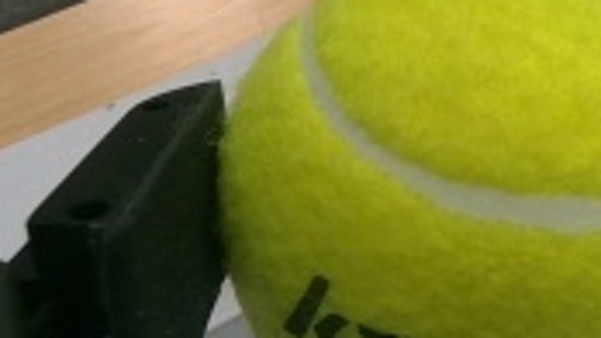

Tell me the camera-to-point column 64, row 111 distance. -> Approximately 39.6 centimeters.
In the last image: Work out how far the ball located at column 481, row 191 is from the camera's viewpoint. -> About 7.8 centimeters from the camera.
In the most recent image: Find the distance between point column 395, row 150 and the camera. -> 8.3 centimeters, roughly.
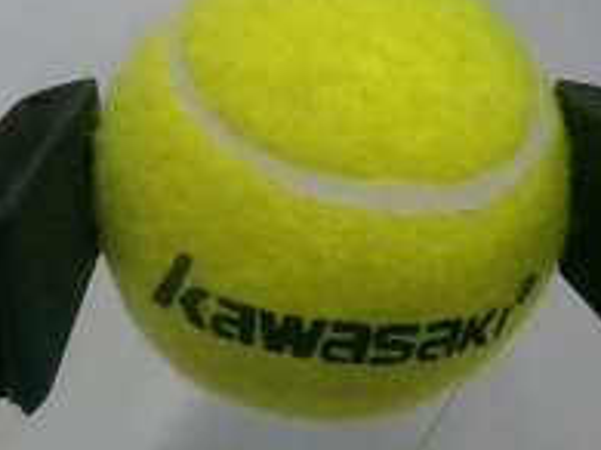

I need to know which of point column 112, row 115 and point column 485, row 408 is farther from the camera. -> I think point column 485, row 408.
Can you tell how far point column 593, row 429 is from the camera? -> Roughly 21.5 centimeters.
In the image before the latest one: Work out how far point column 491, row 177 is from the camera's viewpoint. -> The depth is 7.9 centimeters.
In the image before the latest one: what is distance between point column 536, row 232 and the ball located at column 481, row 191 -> About 0.7 centimeters.
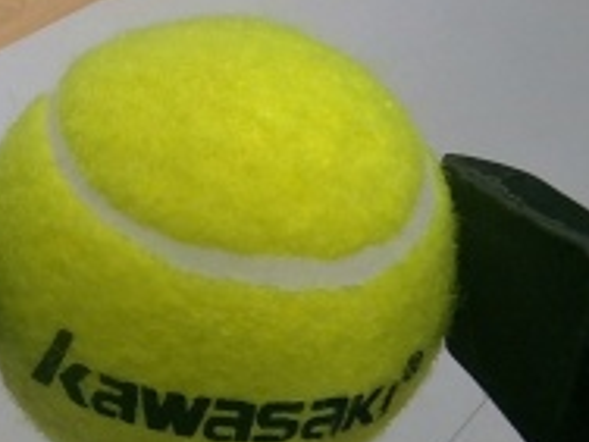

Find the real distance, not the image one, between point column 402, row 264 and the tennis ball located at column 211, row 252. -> About 2.6 centimeters apart.
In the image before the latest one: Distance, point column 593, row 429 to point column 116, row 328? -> I'd say 15.2 centimeters.
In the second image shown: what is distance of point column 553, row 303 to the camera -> The depth is 22.9 centimeters.
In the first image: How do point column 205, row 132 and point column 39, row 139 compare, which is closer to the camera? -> That's point column 205, row 132.
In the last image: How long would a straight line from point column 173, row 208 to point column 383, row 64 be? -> Approximately 34.6 centimeters.
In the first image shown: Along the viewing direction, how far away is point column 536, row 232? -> Depth: 7.6 centimeters.
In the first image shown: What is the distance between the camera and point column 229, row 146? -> Maybe 10.4 centimeters.
